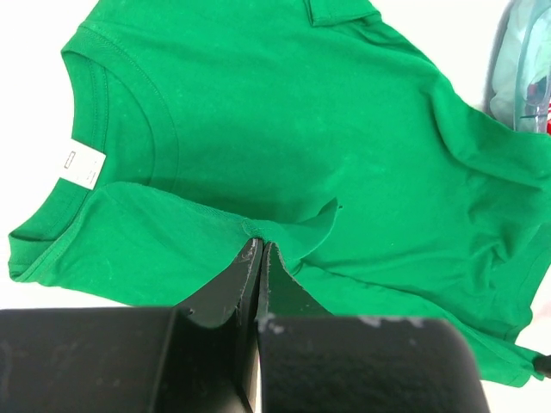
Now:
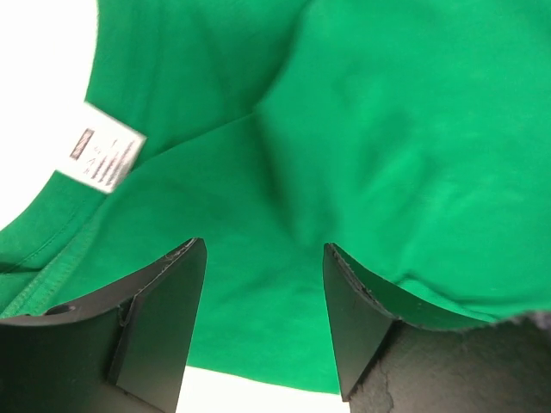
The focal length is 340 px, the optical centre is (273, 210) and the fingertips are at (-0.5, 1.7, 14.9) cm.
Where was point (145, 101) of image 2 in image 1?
[103, 135]
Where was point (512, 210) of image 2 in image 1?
[380, 179]
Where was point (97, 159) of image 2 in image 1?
[79, 168]
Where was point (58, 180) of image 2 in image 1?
[59, 182]
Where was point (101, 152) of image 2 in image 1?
[80, 164]
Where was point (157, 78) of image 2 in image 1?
[108, 122]
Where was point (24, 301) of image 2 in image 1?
[42, 260]
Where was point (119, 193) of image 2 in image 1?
[93, 200]
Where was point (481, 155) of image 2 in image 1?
[338, 142]
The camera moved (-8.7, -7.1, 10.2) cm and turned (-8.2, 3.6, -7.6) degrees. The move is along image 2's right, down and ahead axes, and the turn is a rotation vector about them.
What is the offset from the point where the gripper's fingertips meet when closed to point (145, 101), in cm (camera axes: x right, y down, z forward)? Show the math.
In image 1: (103, 135)
Lens distortion: small
Without the rotation = (103, 135) rotated by (8.2, -3.6, 7.6) degrees = (82, 53)
Disparity in x = 82 - 145 = -63 px
Pixels from centre = 82 - 273 = -191 px
Depth = (focal length * move right - pixels from centre * move ahead) / disparity = (340 * (-8.7) - (-191) * 10.2) / (-63) = (-2958 - (-1948.2)) / (-63) = -1009.8 / (-63) = 16.0 cm
Right of the camera = (x - centre x) * depth / focal length = (145 - 273) * 16.0 / 340 = -6.0 cm
Down from the camera = (y - centre y) * depth / focal length = (101 - 210) * 16.0 / 340 = -5.1 cm
From the fingertips = (right, down, depth) - fingertips = (-6.0, -5.1, 16.0) - (-0.5, 1.7, 14.9) = (-5.5, -6.8, 1.1) cm
Would closing now pinch that exact spot? no
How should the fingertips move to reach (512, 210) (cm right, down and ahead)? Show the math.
In image 1: (380, 179)
Lens distortion: small
Without the rotation = (380, 179) rotated by (8.2, -3.6, 7.6) degrees = (365, 143)
Disparity in x = 365 - 512 = -147 px
Pixels from centre = 365 - 273 = 92 px
Depth = (focal length * move right - pixels from centre * move ahead) / disparity = (340 * (-8.7) - 92 * 10.2) / (-147) = (-2958 - 938.4) / (-147) = -3896.4 / (-147) = 26.5 cm
Right of the camera: about 18.9 cm
Down from the camera: about 0.0 cm
From the fingertips = (right, down, depth) - fingertips = (18.9, 0.0, 26.5) - (-0.5, 1.7, 14.9) = (19.4, -1.7, 11.6) cm
Would closing now pinch that exact spot? no
